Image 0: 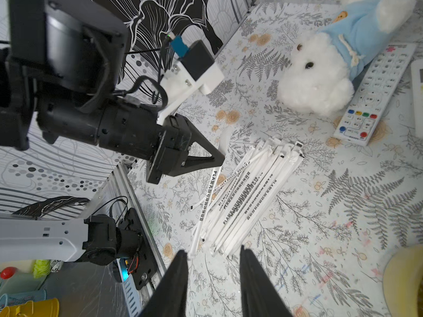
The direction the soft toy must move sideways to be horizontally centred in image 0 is left.
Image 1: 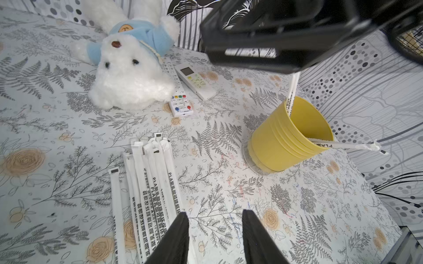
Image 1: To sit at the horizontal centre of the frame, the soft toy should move right.
